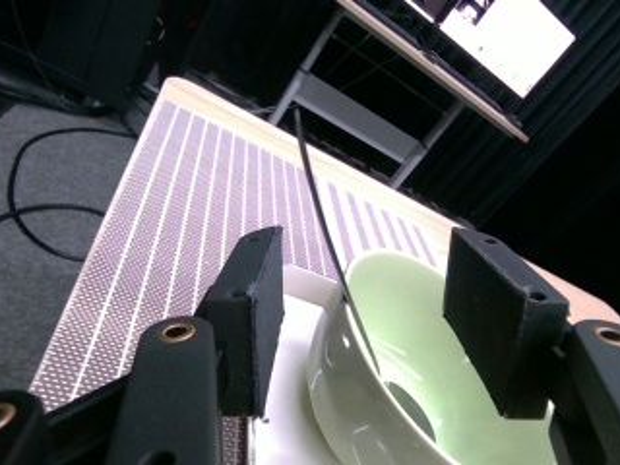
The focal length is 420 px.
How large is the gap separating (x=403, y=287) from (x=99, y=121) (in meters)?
1.505

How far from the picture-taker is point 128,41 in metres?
1.329

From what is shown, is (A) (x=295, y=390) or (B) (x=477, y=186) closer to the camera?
(A) (x=295, y=390)

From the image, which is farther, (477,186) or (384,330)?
(477,186)

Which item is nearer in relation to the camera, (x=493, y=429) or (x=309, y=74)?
(x=493, y=429)

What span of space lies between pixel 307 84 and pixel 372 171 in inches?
33.65

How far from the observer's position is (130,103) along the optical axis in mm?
1509

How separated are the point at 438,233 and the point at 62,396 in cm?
42.2

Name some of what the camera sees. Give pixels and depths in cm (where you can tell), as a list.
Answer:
- utensil handle (326, 233)
- bowl (403, 349): 24.1 cm

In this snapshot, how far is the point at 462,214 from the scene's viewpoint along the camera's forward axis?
279.2cm

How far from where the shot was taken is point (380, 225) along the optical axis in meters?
0.415

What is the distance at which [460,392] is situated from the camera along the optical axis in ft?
0.749

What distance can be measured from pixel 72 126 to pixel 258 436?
1.446 meters

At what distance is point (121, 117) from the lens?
5.049ft

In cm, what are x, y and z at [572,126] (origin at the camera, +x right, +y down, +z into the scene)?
(95.2, -38.3, 147.3)

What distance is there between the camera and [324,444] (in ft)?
0.635

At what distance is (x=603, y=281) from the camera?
152.3cm

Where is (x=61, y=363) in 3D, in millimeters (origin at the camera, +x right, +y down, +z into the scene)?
(-93, 49, 161)
